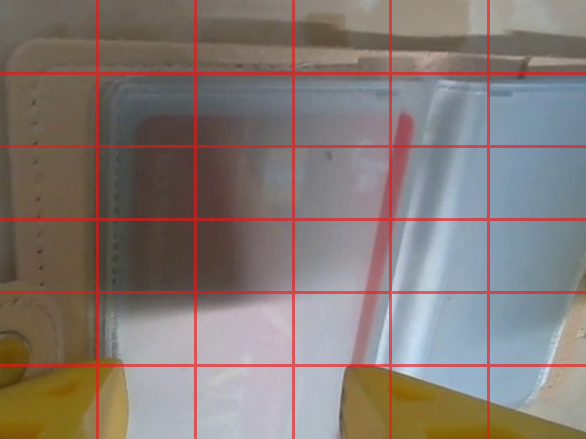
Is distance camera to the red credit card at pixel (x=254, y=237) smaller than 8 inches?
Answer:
yes
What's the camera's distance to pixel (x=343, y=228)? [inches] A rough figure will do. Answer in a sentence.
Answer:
Pixel (x=343, y=228) has a depth from the camera of 4 inches.
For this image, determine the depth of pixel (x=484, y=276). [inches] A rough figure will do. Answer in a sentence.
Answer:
From the look of it, pixel (x=484, y=276) is 6 inches from the camera.
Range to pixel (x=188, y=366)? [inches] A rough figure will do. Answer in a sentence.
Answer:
The camera sees pixel (x=188, y=366) at a depth of 4 inches.
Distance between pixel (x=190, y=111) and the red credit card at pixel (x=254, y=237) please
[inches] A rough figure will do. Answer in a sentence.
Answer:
The Euclidean distance from pixel (x=190, y=111) to the red credit card at pixel (x=254, y=237) measures 1 inch.
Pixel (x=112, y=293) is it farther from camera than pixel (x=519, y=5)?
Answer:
no
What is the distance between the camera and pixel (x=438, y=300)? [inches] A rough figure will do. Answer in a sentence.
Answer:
From the look of it, pixel (x=438, y=300) is 5 inches from the camera.
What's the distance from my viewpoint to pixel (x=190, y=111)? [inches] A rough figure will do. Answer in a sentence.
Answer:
From where the picture was taken, pixel (x=190, y=111) is about 3 inches away.
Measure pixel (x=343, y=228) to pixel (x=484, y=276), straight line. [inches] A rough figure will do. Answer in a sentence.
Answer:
Between pixel (x=343, y=228) and pixel (x=484, y=276), the distance is 2 inches.
